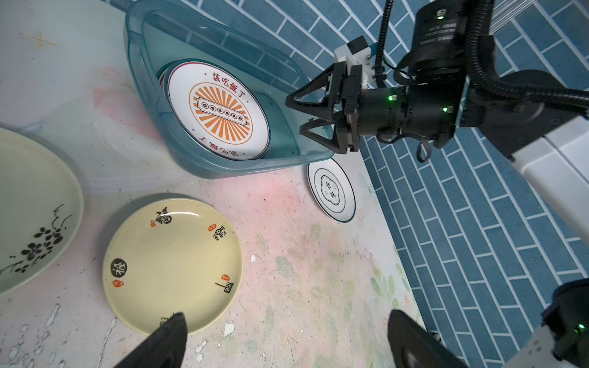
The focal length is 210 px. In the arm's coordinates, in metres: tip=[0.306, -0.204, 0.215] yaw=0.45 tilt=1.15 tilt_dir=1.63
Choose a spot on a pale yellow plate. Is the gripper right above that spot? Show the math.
Pale yellow plate: at (172, 258)
Where the gripper would land: (169, 322)
Offset right in the picture ≈ -0.013 m
Offset up in the picture ≈ 0.065 m
Picture right, in the arm's axes = (cos(yaw), sin(yaw)) = (cos(0.45), sin(0.45)) = (0.900, 0.435)
Picture up, in the arm's axes = (-sin(yaw), cos(yaw)) = (-0.435, 0.900)
Move = offset right × picture right + offset up × picture up = -0.013 × (0.900, 0.435) + 0.065 × (-0.435, 0.900) = (-0.040, 0.053) m
Target = tip + move = (0.306, -0.204) + (-0.040, 0.053) = (0.266, -0.151) m
Distance to move = √((-0.040)² + 0.053²) = 0.066 m
Lined up (within 0.02 m)? 0.066 ≥ 0.02, so no
